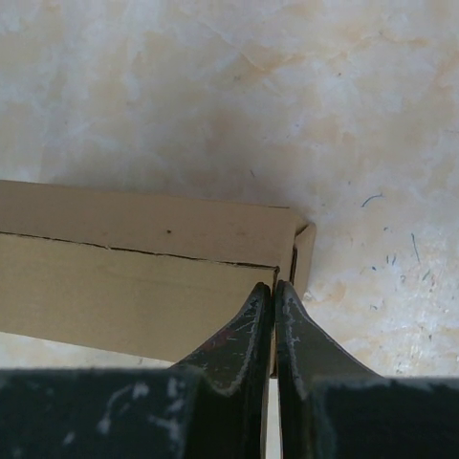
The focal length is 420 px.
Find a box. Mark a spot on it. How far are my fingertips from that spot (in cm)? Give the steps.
Where the fingertips would meet: at (274, 289), depth: about 14.9 cm
Box: at (103, 270), depth: about 18.2 cm
Forward = object depth - fingertip depth = 18.2 - 14.9 = 3.3 cm
Right of the fingertips: about -7.6 cm
Down from the fingertips: about -0.4 cm
Distance = sqrt(forward^2 + right^2 + down^2) = sqrt(3.3^2 + (-7.6)^2 + (-0.4)^2) = 8.3 cm
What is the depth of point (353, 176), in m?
0.352
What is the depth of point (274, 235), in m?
0.179
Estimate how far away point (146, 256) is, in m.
0.177
